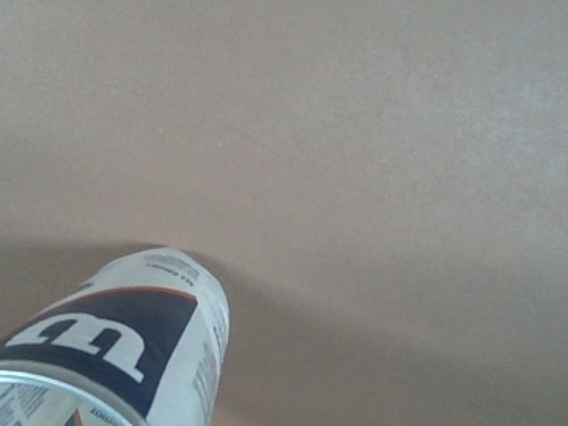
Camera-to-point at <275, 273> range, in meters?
0.334

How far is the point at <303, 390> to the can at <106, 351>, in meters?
0.216

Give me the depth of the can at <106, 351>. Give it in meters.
0.145

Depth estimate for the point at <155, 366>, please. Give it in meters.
0.155

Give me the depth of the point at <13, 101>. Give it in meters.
0.308

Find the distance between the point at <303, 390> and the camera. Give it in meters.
0.343

